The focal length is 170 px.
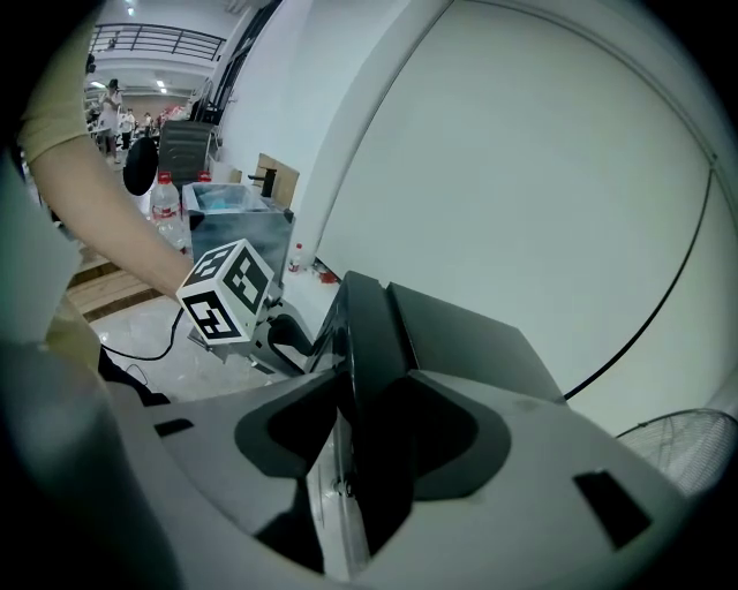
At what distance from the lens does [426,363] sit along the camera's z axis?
0.401ft

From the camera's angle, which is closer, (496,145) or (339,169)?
(496,145)

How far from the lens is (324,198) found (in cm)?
95.0

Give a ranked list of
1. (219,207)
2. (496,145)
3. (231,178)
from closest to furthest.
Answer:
(496,145) < (219,207) < (231,178)

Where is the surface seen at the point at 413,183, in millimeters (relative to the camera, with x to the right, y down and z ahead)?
(197, -499, 751)

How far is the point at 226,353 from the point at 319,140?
975 mm

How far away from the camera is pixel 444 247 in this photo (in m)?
0.758

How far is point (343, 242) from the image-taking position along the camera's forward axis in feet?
3.509

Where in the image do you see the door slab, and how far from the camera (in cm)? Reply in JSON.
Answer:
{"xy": [363, 347], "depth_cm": 11.3}

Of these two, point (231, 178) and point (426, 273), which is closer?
point (426, 273)

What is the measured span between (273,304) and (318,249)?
107.1 cm

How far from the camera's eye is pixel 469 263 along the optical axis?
2.340ft

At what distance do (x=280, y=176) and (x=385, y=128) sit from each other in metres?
0.662

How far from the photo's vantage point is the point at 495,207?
595 mm

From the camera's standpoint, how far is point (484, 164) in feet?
1.842

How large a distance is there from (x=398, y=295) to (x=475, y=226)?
0.707 meters

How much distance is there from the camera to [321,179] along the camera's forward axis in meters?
0.839

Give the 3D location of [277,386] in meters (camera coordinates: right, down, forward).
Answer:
(-0.050, 0.053, 0.079)
